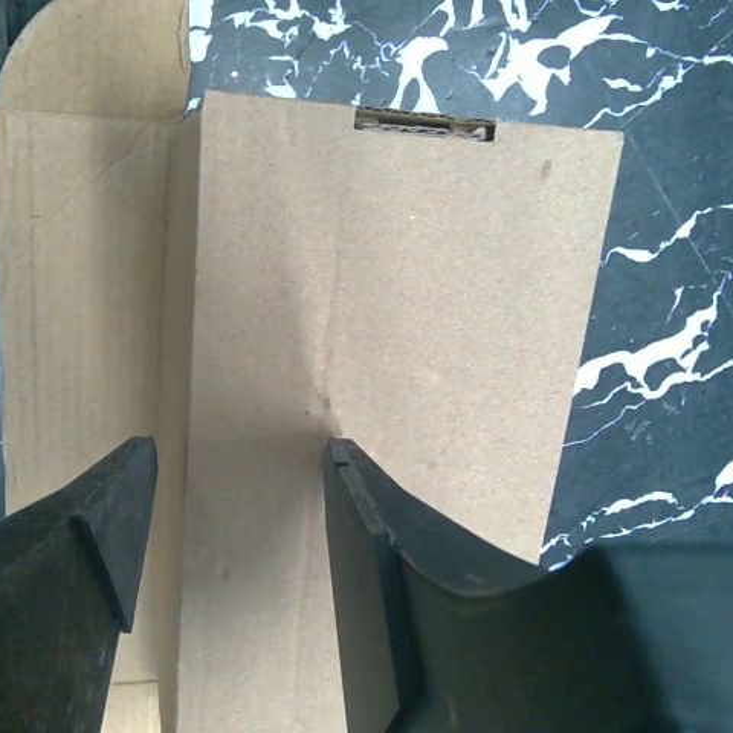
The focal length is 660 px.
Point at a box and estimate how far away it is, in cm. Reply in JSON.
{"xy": [298, 271], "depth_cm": 13.7}
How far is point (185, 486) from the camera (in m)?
0.148
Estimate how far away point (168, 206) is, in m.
0.173
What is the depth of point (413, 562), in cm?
7.4
